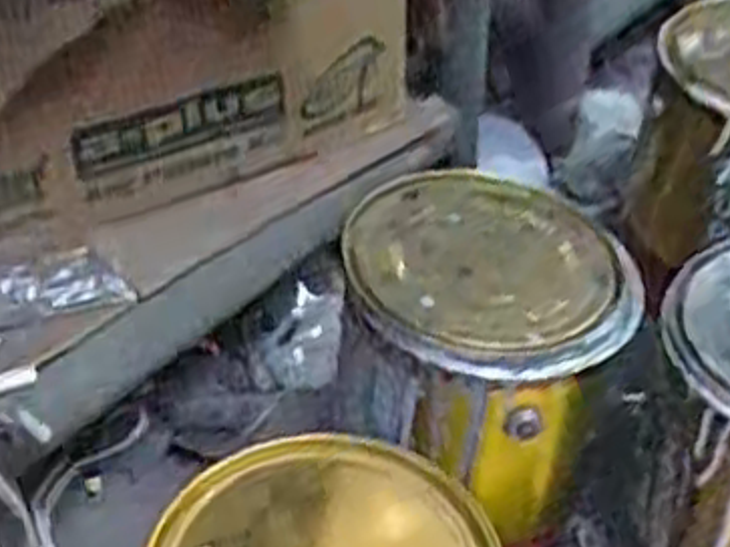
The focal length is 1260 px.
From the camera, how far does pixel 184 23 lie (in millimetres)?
764

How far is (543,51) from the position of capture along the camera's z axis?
105.9 centimetres

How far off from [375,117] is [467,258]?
205mm

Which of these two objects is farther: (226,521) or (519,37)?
(519,37)

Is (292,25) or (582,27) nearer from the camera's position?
(292,25)

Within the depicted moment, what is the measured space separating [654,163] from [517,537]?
33.1 centimetres

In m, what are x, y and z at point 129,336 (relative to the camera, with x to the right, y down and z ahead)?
(-0.141, 0.038, 0.755)

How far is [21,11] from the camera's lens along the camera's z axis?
0.662 metres

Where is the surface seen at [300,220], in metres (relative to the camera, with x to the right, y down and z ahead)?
(-0.043, -0.035, 0.832)

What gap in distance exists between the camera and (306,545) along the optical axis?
22.50 inches

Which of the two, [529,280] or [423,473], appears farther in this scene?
[529,280]

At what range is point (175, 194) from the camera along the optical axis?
0.817 m

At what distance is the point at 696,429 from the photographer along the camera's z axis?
0.657 meters

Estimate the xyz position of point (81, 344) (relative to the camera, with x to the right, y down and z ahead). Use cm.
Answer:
(-16.6, 4.2, 73.4)

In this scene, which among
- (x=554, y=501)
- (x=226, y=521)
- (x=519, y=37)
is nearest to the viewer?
(x=226, y=521)

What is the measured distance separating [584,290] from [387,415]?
0.128m

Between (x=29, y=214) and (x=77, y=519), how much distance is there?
8.13 inches

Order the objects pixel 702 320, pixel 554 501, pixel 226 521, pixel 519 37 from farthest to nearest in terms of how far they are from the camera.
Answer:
pixel 519 37
pixel 554 501
pixel 702 320
pixel 226 521

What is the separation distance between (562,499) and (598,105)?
487mm

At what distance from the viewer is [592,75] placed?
112.0 cm

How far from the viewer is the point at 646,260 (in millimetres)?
1009

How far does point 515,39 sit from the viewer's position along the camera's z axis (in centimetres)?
102.1

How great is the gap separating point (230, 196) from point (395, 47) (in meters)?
0.161
